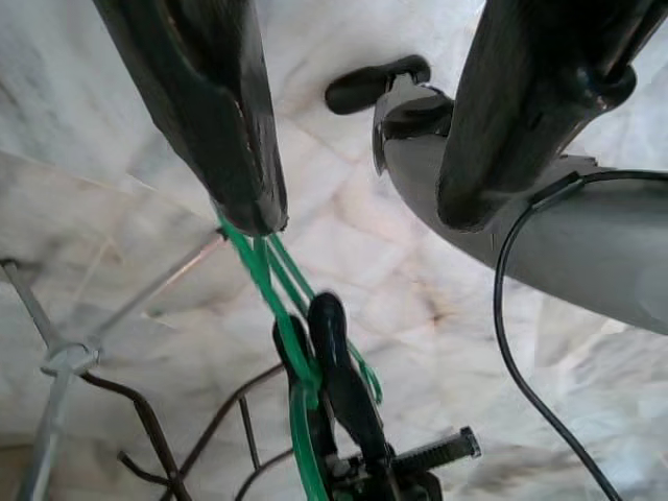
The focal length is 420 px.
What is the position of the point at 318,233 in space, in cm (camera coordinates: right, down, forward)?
(-3.3, -4.8, 88.9)

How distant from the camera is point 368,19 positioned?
660 millimetres

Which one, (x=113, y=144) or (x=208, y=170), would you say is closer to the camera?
(x=208, y=170)

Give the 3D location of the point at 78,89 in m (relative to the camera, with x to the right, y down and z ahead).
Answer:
(-0.423, -0.276, 0.683)

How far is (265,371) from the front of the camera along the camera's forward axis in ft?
3.320

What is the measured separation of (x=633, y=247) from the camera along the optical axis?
0.199m

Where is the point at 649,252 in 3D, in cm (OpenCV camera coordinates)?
(14.8, -0.2, 19.3)

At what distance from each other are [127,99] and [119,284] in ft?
1.344

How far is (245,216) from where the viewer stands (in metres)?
0.084

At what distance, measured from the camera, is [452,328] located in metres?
1.118

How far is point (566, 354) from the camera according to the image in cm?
128.6

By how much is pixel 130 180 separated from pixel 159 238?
0.438 ft

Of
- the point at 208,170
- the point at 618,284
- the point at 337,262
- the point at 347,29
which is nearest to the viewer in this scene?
the point at 208,170

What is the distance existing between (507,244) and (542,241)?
1.9 cm

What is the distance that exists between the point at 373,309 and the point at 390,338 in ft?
0.407

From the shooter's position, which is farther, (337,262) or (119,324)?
(337,262)

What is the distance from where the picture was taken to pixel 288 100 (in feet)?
2.363

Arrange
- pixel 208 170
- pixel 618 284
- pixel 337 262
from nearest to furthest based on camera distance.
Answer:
1. pixel 208 170
2. pixel 618 284
3. pixel 337 262

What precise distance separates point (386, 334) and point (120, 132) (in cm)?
76.1

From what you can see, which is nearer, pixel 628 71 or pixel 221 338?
pixel 628 71

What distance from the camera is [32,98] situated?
68.4cm

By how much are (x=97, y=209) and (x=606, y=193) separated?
2.829 ft

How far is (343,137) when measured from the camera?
77.2 cm
